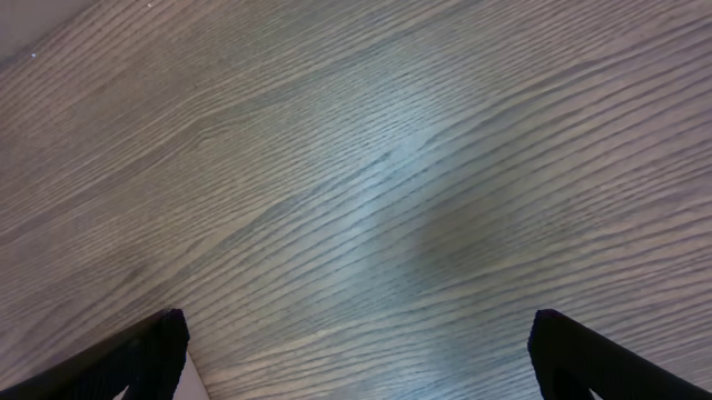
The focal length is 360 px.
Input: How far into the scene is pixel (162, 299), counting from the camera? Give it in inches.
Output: approximately 13.7in
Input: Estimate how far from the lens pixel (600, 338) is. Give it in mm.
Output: approximately 73mm
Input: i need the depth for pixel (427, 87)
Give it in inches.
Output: approximately 11.6in
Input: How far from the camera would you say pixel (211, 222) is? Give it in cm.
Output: approximately 33.5cm
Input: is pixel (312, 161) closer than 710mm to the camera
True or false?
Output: true
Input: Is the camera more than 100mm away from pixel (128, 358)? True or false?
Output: false
